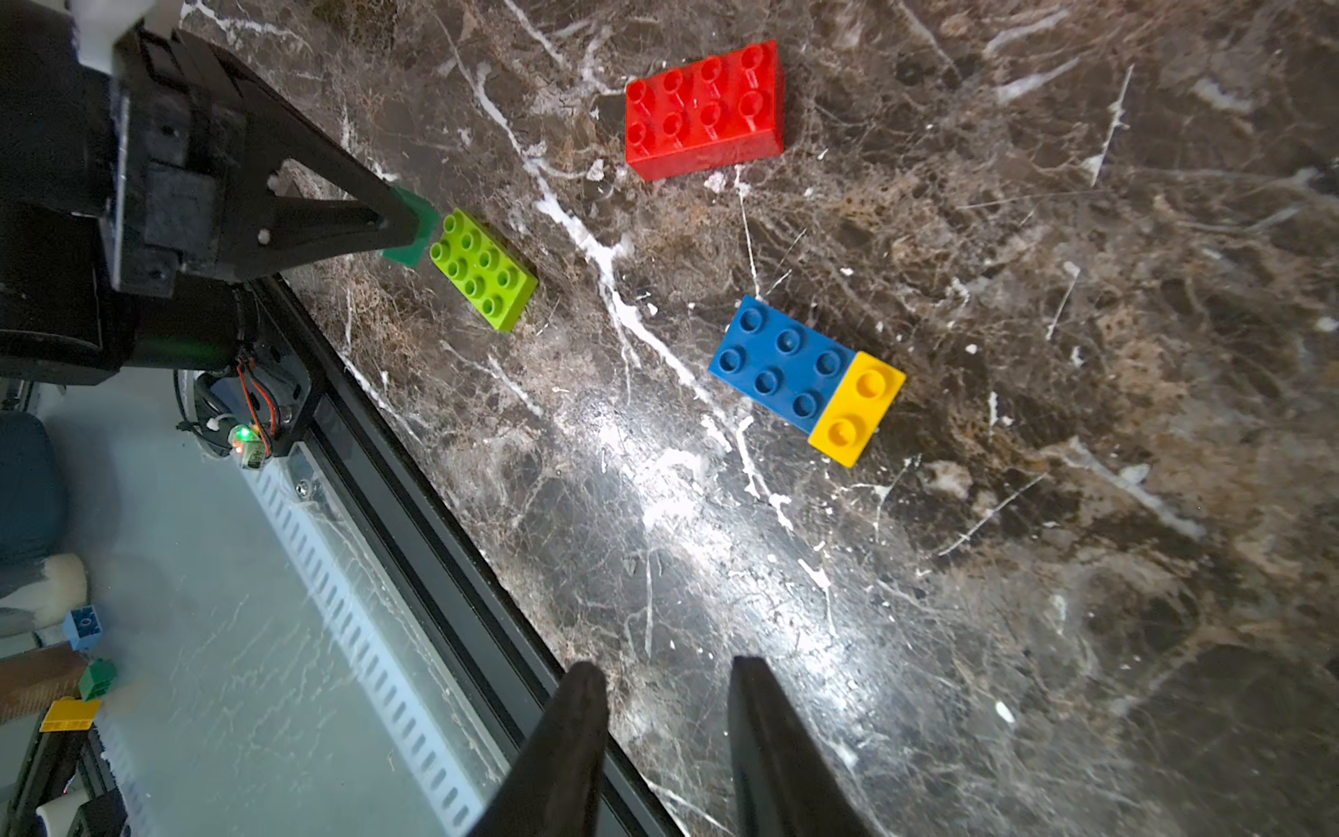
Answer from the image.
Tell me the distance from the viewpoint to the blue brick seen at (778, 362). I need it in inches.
7.0
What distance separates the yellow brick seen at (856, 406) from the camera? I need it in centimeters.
14.8
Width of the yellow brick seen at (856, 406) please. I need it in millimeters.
16
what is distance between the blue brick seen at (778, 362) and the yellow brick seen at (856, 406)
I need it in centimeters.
3.8
